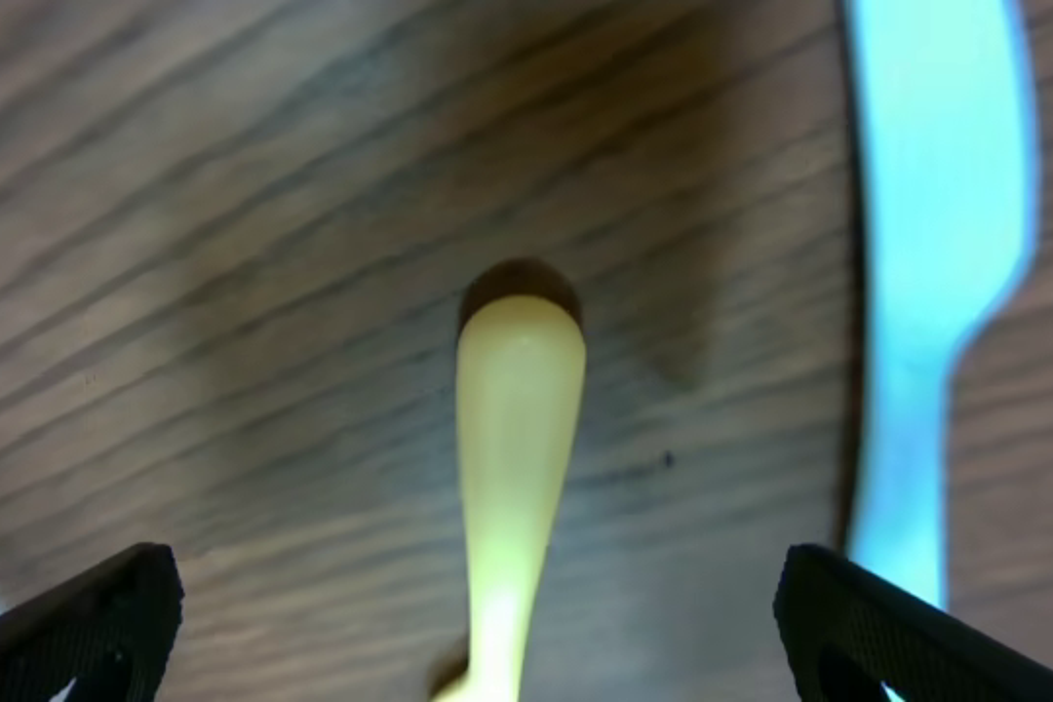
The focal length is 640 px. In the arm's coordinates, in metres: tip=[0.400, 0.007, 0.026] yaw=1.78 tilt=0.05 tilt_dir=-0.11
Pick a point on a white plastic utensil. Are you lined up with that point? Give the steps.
White plastic utensil: pixel (938, 55)
Where the gripper would land: (470, 476)
Offset right in the image: about 0.065 m
Offset up in the image: about 0.071 m
Image right, in the arm's axes = (cos(yaw), sin(yaw)) = (cos(1.78), sin(1.78)) = (-0.208, 0.978)
Image up, in the arm's axes = (-sin(yaw), cos(yaw)) = (-0.978, -0.208)
Move = offset right * image right + offset up * image up = 0.065 * (-0.208, 0.978) + 0.071 * (-0.978, -0.208) = (-0.083, 0.049) m
New position = tip + move = (0.400, 0.007) + (-0.083, 0.049) = (0.317, 0.056) m
Distance to move = sqrt((-0.083)^2 + 0.049^2) = 0.096 m
Lined up (within 0.02 m)? 0.096 >= 0.02, so no
